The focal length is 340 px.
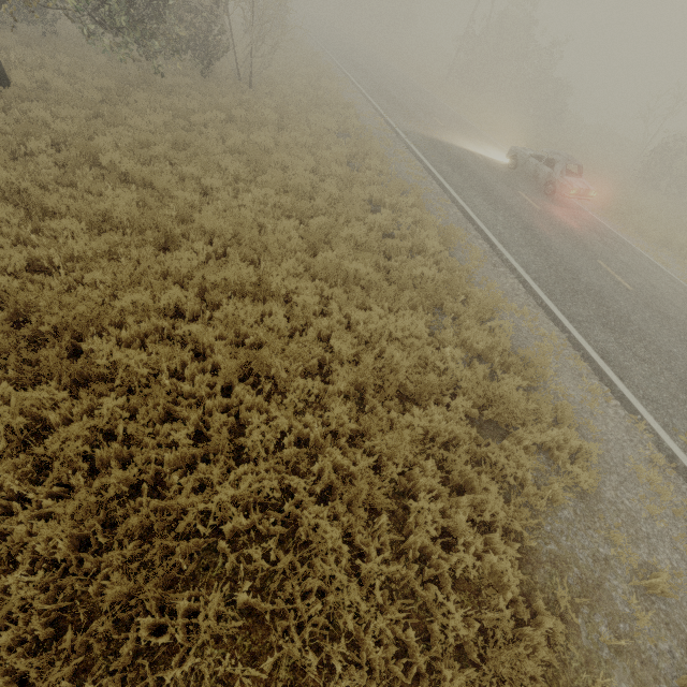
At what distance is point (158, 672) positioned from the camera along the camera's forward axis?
3.09 meters

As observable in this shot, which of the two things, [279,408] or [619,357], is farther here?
[619,357]

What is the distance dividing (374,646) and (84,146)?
1134 cm

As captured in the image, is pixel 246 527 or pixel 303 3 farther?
pixel 303 3

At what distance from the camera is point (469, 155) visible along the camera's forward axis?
16781mm

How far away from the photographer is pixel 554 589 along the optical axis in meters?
4.42

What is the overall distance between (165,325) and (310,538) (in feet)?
12.8

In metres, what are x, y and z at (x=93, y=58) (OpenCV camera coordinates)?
(-10.21, -11.66, 14.05)

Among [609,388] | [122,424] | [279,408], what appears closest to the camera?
[122,424]

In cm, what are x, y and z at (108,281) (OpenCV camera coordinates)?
(-392, -103, 574)

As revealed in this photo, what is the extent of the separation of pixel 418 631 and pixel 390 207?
406 inches

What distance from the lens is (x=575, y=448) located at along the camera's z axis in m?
5.68

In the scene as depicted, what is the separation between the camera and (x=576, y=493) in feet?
17.6

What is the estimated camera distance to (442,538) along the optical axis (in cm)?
462

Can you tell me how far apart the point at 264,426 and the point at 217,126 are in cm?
1151

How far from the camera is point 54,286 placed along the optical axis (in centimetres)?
577

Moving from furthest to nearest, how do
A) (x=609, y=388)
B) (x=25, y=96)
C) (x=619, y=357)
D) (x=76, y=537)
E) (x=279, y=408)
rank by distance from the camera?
(x=25, y=96) → (x=619, y=357) → (x=609, y=388) → (x=279, y=408) → (x=76, y=537)

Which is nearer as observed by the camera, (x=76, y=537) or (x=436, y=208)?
(x=76, y=537)

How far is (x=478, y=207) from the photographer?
12383 mm

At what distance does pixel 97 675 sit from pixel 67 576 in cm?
90

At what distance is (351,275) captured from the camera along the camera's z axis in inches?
302
